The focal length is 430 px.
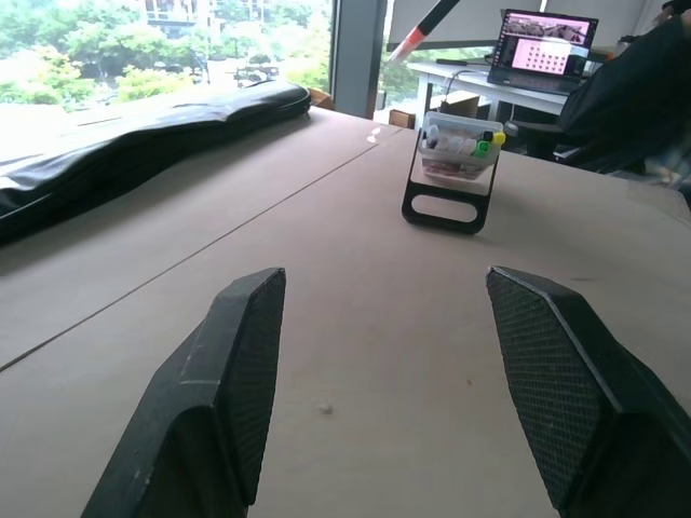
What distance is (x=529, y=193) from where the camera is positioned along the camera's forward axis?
0.466 meters

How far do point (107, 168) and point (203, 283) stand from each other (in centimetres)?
15.3

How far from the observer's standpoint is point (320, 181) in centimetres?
44.3

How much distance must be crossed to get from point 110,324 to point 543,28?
53.87 inches

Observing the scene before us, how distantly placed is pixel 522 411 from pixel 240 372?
0.183 ft

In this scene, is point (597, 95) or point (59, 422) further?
point (597, 95)

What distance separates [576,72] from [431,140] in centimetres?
111.4

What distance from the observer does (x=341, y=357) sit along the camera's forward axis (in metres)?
0.240

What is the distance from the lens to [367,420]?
0.207 meters

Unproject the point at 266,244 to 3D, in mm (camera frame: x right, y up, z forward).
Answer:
(-61, 16, 335)

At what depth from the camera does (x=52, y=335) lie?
235 mm

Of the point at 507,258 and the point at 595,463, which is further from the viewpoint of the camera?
the point at 507,258

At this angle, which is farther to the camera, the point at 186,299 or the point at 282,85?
the point at 282,85

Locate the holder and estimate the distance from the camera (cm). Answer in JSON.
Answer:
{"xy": [455, 173], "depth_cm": 36.8}

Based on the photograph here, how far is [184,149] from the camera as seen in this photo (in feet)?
1.452

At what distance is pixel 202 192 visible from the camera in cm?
39.9

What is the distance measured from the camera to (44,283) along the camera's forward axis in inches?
10.65

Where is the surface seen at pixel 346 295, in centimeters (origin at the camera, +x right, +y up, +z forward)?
(0.1, -2.0, 28.7)
